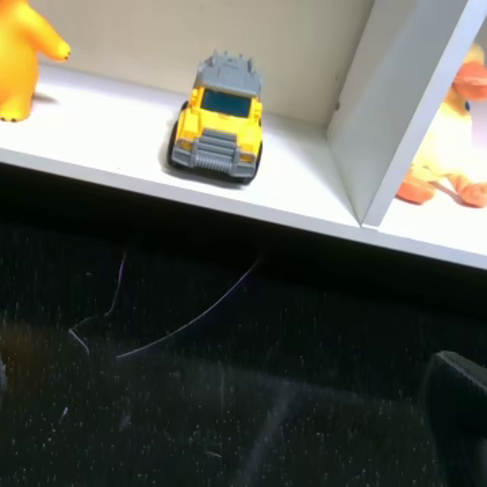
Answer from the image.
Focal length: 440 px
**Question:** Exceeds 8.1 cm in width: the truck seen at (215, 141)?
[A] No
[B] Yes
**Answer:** [A]

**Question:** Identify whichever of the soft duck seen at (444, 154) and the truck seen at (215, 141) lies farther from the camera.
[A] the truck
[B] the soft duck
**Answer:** [B]

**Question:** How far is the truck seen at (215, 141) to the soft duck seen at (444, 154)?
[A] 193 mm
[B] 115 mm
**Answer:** [A]

